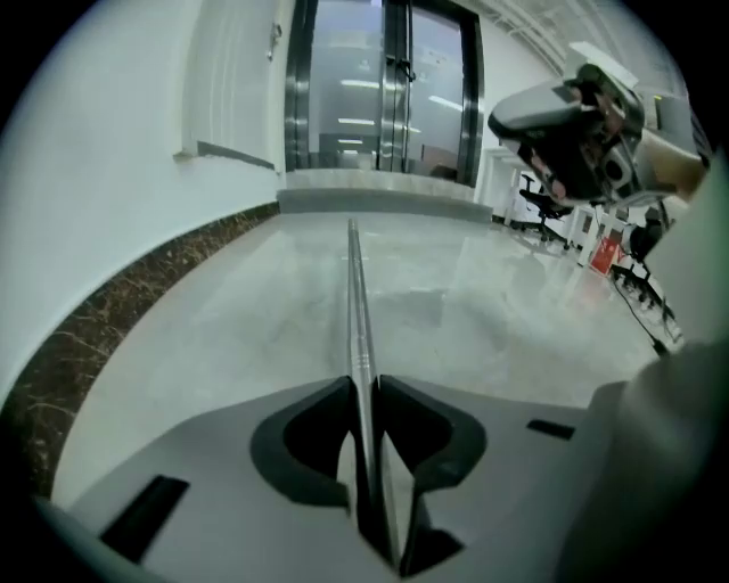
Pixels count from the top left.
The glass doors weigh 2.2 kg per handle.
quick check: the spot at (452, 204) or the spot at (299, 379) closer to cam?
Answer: spot at (299, 379)
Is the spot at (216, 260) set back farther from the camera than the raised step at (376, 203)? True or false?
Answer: false
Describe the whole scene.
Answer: A wide-angle view shows a gripper holding a long, thin rod over a shiny pale floor. Ahead are glass doors above a raised step, with a white wall and a dark marbled skirting on the left. On the right are another mechanical device up close and office chairs and desks in the background.
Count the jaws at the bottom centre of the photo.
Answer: There are two jaws.
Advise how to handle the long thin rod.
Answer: Grip it firmly and move slowly.
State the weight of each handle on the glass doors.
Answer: 2.2 kg
